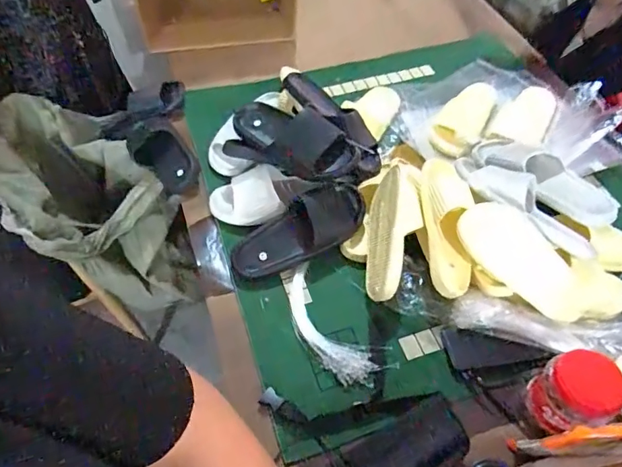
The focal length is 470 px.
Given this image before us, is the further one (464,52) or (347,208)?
(464,52)

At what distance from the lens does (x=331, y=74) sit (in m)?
1.18

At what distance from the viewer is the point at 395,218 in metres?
0.82

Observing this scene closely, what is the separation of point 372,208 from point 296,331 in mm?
269

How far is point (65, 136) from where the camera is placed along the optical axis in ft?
3.57

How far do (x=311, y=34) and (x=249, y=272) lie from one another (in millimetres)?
1458

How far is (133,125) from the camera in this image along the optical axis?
1111 millimetres

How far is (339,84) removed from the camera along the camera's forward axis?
1182 mm

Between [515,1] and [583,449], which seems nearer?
[583,449]

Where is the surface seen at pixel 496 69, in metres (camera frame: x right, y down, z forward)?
(0.466, -0.410, 1.200)

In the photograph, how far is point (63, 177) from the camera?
1101 mm

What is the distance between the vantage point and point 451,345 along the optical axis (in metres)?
0.78

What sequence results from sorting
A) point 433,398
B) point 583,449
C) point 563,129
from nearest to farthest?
point 583,449 < point 433,398 < point 563,129

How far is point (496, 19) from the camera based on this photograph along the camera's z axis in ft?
5.80

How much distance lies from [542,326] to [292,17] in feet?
3.87

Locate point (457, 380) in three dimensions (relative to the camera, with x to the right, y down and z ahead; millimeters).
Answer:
(232, 232, 756)

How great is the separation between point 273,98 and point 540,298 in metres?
0.70

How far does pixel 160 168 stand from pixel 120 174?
111 millimetres

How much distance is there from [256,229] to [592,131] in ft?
2.30

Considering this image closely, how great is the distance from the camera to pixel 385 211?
854 millimetres

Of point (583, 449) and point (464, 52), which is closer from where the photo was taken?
point (583, 449)

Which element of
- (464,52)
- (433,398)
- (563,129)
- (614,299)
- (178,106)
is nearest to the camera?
(433,398)

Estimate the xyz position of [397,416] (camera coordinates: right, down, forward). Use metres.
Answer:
(0.129, 0.273, 0.709)
